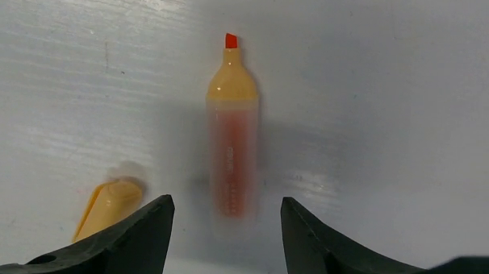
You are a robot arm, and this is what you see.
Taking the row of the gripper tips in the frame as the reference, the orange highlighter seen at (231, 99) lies above it.
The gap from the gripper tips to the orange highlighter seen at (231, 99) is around 48 mm.
